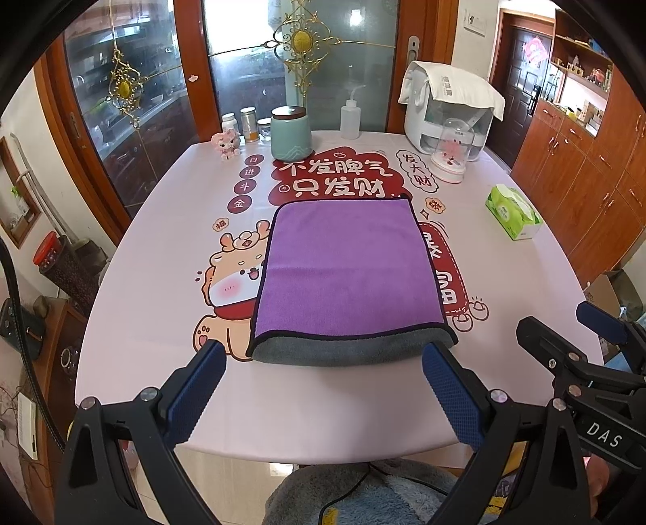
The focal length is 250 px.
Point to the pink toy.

column 227, row 143

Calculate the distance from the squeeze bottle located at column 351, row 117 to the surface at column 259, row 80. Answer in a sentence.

The segment joining the squeeze bottle located at column 351, row 117 and the surface at column 259, row 80 has a length of 13.0 inches.

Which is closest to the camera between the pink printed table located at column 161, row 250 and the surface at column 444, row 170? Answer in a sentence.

Comparing the pink printed table located at column 161, row 250 and the surface at column 444, row 170, the smaller distance from the camera belongs to the pink printed table located at column 161, row 250.

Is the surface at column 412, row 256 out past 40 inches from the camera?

No

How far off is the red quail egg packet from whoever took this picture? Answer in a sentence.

I can't answer that: there isn't a red quail egg packet in the photo.

